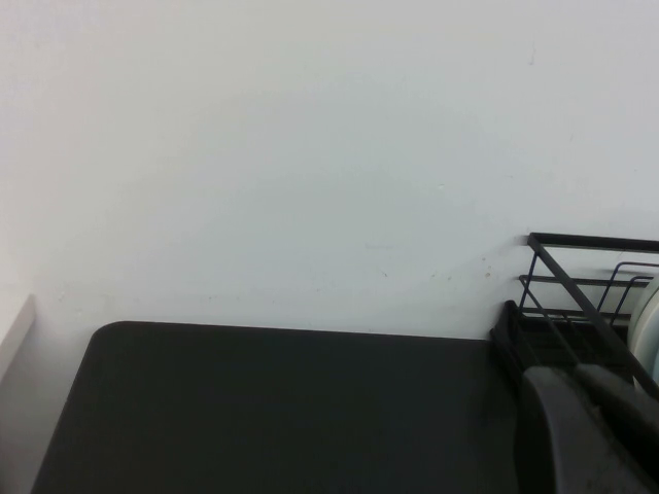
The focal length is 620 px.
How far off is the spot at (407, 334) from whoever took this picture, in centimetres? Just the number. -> 74.2
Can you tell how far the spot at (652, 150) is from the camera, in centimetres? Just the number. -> 65.5
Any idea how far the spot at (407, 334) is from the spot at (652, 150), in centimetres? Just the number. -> 33.0
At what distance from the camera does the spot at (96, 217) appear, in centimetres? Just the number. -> 63.2
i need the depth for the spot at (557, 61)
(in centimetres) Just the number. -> 59.9
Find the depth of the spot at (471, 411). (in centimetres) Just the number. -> 61.9
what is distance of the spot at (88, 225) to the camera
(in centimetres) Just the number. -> 63.6
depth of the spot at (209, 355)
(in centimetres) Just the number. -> 64.2
